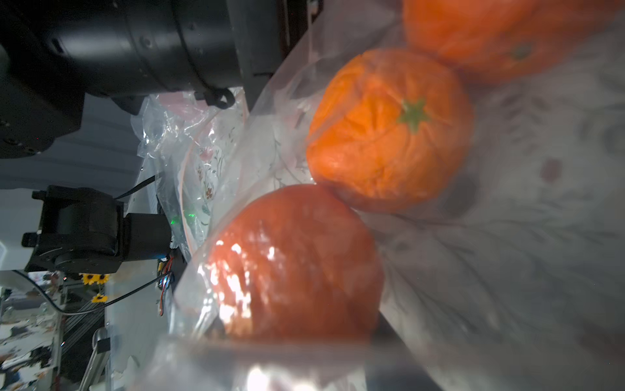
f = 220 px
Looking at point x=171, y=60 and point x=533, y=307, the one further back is point x=171, y=60.
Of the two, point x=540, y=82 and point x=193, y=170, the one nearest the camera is point x=540, y=82.
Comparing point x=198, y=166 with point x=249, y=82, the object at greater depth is point x=198, y=166.
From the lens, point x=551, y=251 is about 88 mm away.
